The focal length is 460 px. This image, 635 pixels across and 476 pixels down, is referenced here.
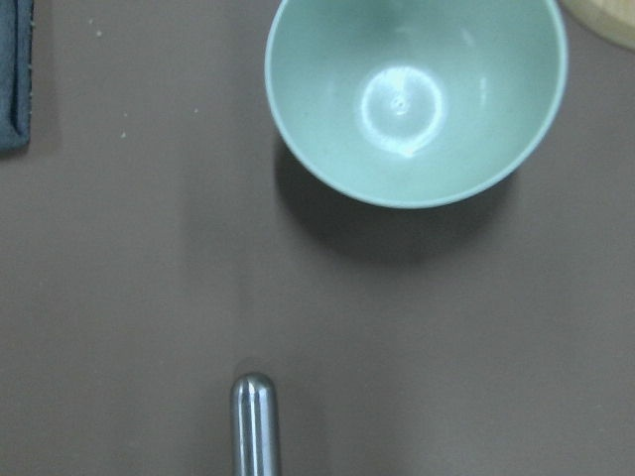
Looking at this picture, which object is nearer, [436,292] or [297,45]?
[297,45]

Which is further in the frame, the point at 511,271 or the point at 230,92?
the point at 230,92

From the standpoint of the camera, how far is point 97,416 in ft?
0.864

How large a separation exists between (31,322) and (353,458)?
0.204m

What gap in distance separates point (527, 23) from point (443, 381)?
0.184 metres

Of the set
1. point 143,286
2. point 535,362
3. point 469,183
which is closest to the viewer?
point 469,183

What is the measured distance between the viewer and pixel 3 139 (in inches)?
10.76

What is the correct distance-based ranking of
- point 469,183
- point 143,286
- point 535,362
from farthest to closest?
point 143,286 > point 535,362 > point 469,183

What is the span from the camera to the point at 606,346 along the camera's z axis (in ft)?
0.790

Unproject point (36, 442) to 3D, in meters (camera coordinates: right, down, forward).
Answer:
(-0.164, 0.120, 0.266)

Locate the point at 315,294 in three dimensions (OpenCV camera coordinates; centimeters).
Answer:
(-0.2, 3.2, 25.8)

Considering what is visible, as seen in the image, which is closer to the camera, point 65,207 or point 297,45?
point 297,45

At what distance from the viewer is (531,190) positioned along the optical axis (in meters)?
0.252

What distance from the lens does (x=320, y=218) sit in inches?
10.30

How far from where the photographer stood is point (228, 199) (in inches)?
10.54

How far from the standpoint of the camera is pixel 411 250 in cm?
25.5

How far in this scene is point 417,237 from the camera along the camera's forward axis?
256 mm

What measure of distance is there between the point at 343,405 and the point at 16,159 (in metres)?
0.247

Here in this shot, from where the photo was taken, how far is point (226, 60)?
0.906 feet

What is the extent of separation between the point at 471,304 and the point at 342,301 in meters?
0.070

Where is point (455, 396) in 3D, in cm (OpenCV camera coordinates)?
(7.3, 8.6, 24.6)

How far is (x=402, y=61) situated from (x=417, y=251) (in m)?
0.106

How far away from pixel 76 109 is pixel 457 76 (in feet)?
0.745
